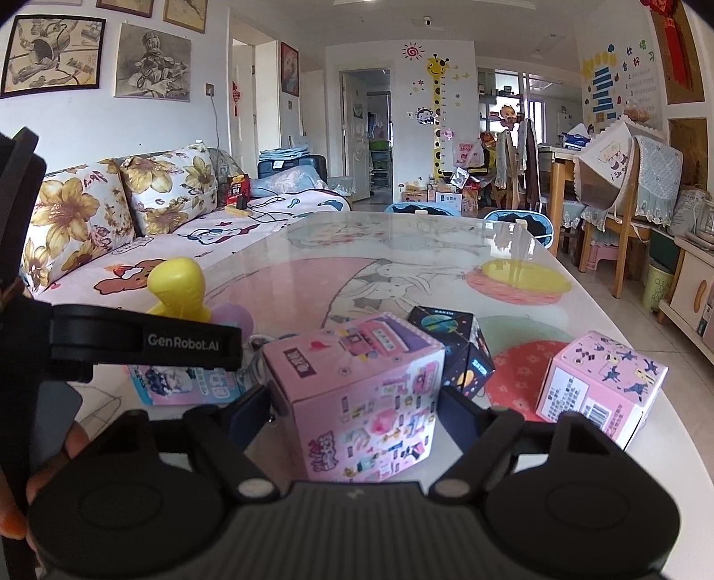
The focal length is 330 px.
The surface at column 367, row 186 is at a depth of 4.37 m.
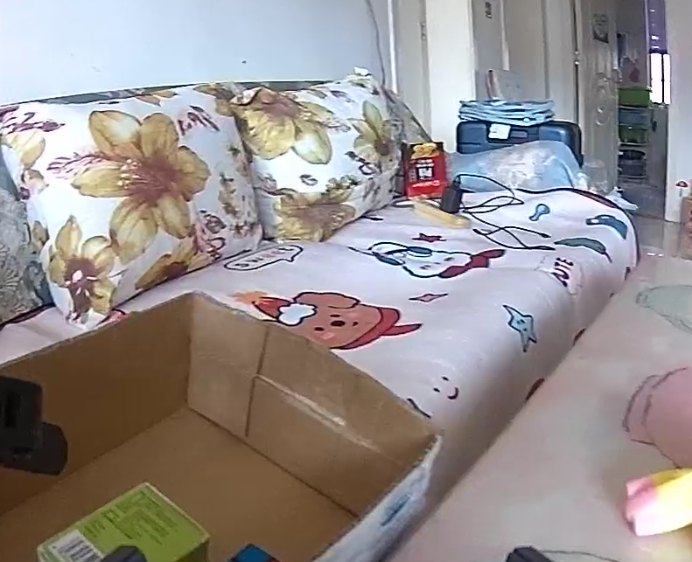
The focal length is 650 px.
The surface at column 112, row 432 is at a depth of 0.39 m.
